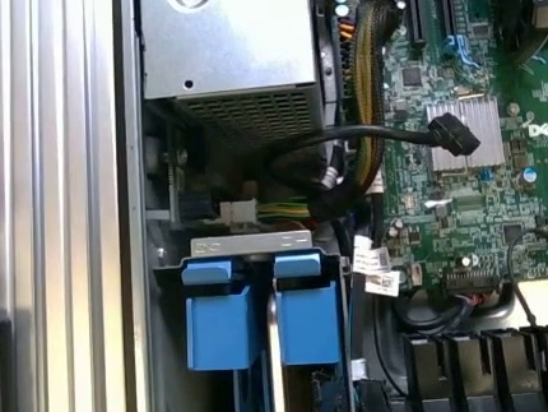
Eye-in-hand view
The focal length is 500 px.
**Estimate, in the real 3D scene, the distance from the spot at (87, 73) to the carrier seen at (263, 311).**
Approximately 262 millimeters.

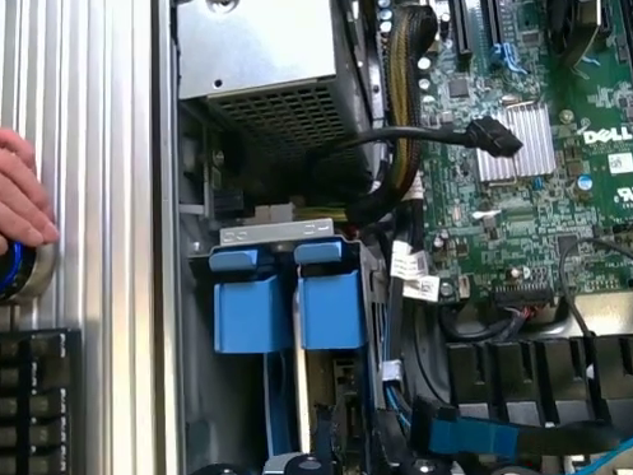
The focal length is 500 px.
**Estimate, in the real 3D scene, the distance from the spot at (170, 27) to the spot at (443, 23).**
Approximately 195 millimeters.

